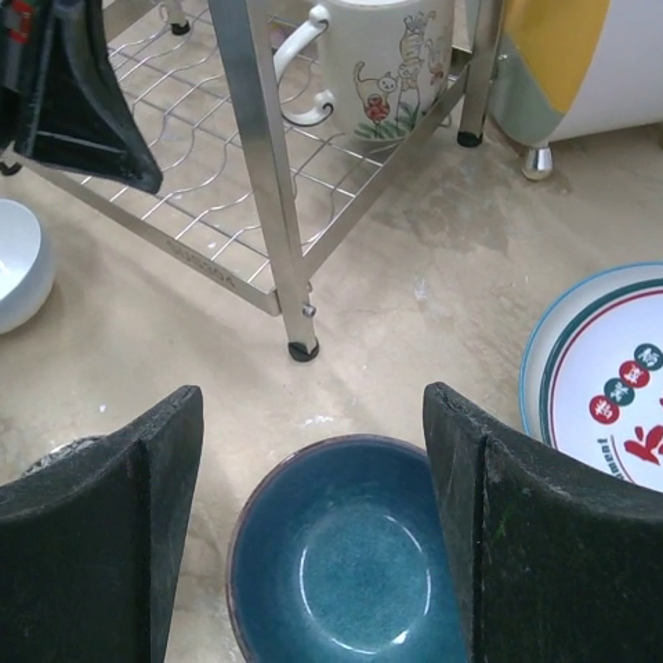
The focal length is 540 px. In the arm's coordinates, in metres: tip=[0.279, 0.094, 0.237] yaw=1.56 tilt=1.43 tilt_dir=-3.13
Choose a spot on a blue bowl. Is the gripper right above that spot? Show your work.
Blue bowl: at (340, 579)
Where the gripper would land: (354, 541)
Offset right in the picture ≈ -0.009 m
Offset up in the picture ≈ -0.021 m
Picture right, in the arm's axes = (cos(yaw), sin(yaw)) = (cos(1.56), sin(1.56)) = (0.011, 1.000)
Picture up, in the arm's axes = (-sin(yaw), cos(yaw)) = (-1.000, 0.011)
Move = offset right · picture right + offset up · picture up = -0.009 · (0.011, 1.000) + (-0.021) · (-1.000, 0.011) = (0.021, -0.009) m
New position = tip + move = (0.279, 0.094) + (0.021, -0.009) = (0.300, 0.085) m
Distance to move = √(0.021² + (-0.009)²) = 0.023 m
Lined up (within 0.02 m)? 0.023 ≥ 0.02, so no
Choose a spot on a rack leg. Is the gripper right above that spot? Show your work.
Rack leg: at (285, 241)
Where the gripper would land: (354, 541)
Offset right in the picture ≈ -0.024 m
Offset up in the picture ≈ 0.129 m
Picture right, in the arm's axes = (cos(yaw), sin(yaw)) = (cos(1.56), sin(1.56)) = (0.011, 1.000)
Picture up, in the arm's axes = (-sin(yaw), cos(yaw)) = (-1.000, 0.011)
Move = offset right · picture right + offset up · picture up = -0.024 · (0.011, 1.000) + 0.129 · (-1.000, 0.011) = (-0.129, -0.023) m
New position = tip + move = (0.279, 0.094) + (-0.129, -0.023) = (0.150, 0.071) m
Distance to move = √((-0.129)² + (-0.023)²) = 0.131 m
Lined up (within 0.02 m)? 0.131 ≥ 0.02, so no
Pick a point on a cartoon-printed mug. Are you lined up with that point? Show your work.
Cartoon-printed mug: at (383, 49)
Where the gripper would land: (354, 541)
Offset right in the picture ≈ 0.039 m
Offset up in the picture ≈ 0.300 m
Picture right, in the arm's axes = (cos(yaw), sin(yaw)) = (cos(1.56), sin(1.56)) = (0.011, 1.000)
Picture up, in the arm's axes = (-sin(yaw), cos(yaw)) = (-1.000, 0.011)
Move = offset right · picture right + offset up · picture up = 0.039 · (0.011, 1.000) + 0.300 · (-1.000, 0.011) = (-0.300, 0.042) m
New position = tip + move = (0.279, 0.094) + (-0.300, 0.042) = (-0.021, 0.136) m
Distance to move = √((-0.300)² + 0.042²) = 0.303 m
Lined up (within 0.02 m)? 0.303 ≥ 0.02, so no
